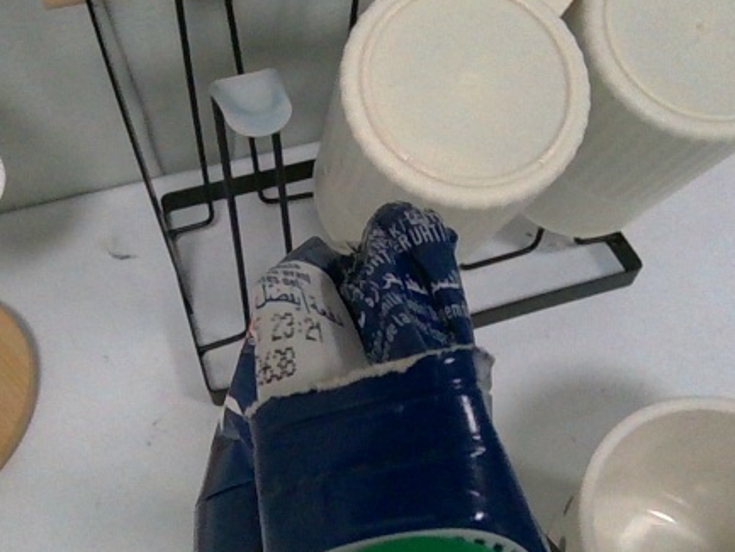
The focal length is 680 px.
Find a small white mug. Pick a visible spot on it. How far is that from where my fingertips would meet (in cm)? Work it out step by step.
Where the fingertips would meet: at (378, 453), depth ≈ 10.2 cm
Small white mug: at (460, 101), depth ≈ 19.4 cm
Forward = object depth − fingertip depth = 19.4 − 10.2 = 9.2 cm
Right of the fingertips ≈ 3.2 cm
Down from the fingertips ≈ -8.2 cm
Total distance = √(forward² + right² + down²) = √(9.2² + 3.2² + (-8.2)²) = 12.7 cm
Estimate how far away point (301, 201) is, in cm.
37.6
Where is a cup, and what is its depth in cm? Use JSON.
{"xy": [698, 38], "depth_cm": 20.8}
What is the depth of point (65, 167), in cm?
35.8
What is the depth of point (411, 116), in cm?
19.2
